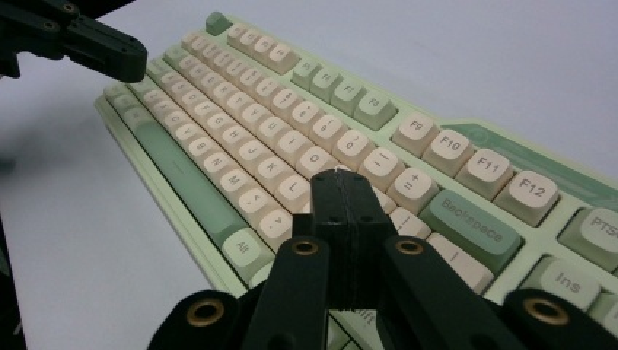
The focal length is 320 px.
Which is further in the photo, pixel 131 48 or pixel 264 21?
pixel 264 21

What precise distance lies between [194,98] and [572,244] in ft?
0.721

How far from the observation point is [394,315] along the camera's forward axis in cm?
6.3

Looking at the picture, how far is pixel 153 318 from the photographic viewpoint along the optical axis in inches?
6.33

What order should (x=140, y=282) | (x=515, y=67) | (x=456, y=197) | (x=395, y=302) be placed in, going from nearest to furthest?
(x=395, y=302), (x=456, y=197), (x=140, y=282), (x=515, y=67)

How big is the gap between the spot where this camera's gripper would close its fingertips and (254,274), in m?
0.054

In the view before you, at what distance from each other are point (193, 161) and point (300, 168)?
0.228 feet

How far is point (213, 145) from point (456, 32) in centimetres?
21.9

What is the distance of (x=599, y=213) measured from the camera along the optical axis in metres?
0.116

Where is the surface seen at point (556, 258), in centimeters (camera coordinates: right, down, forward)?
(9.0, 3.1, 11.4)

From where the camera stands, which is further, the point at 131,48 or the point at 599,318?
the point at 131,48

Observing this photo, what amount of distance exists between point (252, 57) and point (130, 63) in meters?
0.086

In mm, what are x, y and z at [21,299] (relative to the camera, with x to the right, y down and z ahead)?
(-165, 72, 181)

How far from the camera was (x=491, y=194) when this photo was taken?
0.447 ft

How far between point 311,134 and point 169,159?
86 mm

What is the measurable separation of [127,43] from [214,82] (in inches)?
2.27

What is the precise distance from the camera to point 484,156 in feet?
0.457

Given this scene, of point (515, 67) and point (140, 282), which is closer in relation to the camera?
point (140, 282)

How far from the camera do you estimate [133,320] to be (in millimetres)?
162

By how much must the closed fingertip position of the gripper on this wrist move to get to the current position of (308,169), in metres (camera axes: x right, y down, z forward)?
(-0.009, -0.009, 0.052)

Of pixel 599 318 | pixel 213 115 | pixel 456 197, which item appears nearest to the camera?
pixel 599 318

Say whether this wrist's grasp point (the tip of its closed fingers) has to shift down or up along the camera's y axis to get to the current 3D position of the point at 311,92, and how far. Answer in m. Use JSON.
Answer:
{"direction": "up", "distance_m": 0.059}

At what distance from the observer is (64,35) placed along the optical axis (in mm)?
178

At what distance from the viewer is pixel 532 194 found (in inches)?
4.97

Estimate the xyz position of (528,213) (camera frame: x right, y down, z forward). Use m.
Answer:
(0.089, 0.016, 0.127)

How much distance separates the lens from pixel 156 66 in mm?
257

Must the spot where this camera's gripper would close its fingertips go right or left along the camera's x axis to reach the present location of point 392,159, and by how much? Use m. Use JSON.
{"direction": "right", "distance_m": 0.032}
